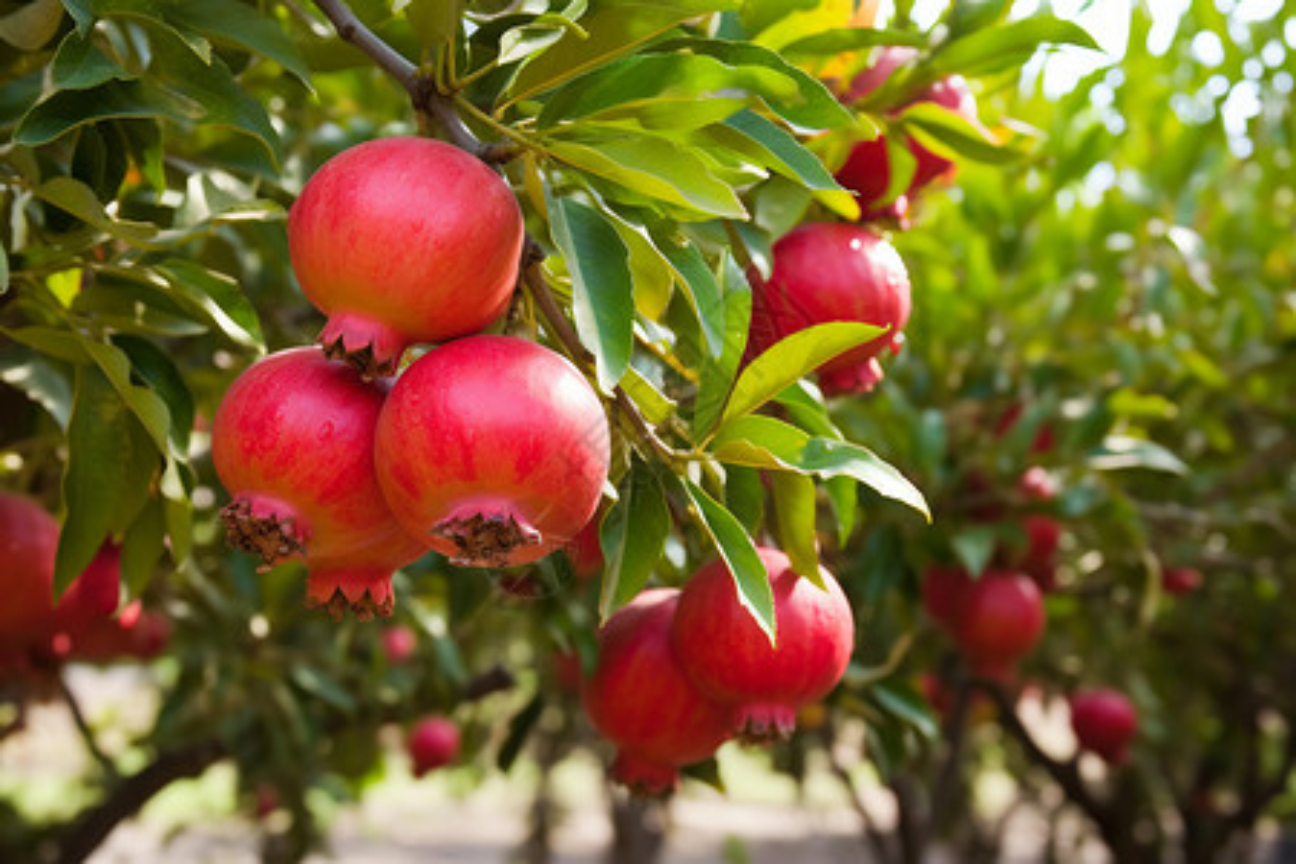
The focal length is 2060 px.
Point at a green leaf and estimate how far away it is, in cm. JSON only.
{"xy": [660, 84], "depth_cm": 77.4}
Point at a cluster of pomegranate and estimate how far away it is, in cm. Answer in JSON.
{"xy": [421, 427], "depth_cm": 71.6}
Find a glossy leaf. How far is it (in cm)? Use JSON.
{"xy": [738, 560], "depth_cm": 79.7}
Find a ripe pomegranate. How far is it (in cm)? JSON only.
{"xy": [309, 479], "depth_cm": 74.7}
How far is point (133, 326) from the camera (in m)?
0.969
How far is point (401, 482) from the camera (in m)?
0.724
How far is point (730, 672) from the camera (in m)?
0.908
